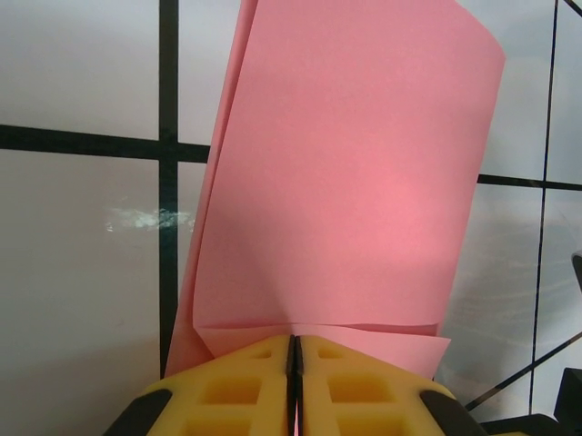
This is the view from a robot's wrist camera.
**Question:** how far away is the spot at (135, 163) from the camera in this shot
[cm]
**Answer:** 7.1 centimeters.

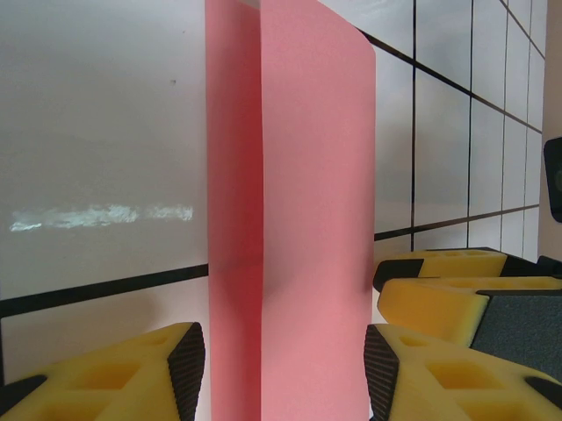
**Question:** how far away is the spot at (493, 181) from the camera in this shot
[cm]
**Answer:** 32.4 centimeters.

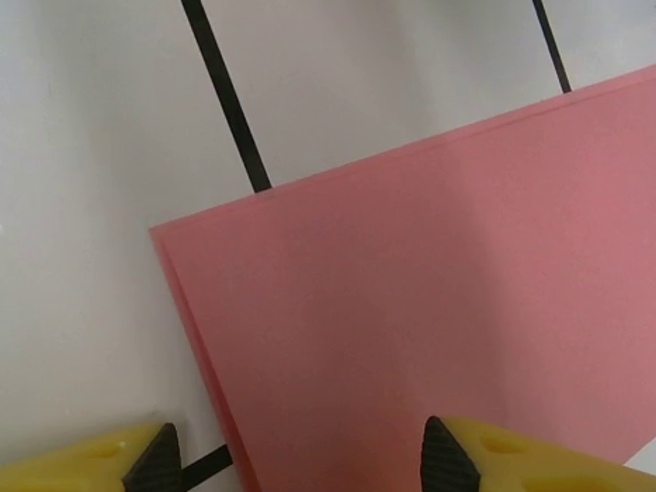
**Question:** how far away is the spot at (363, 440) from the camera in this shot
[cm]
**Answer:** 11.4 centimeters.

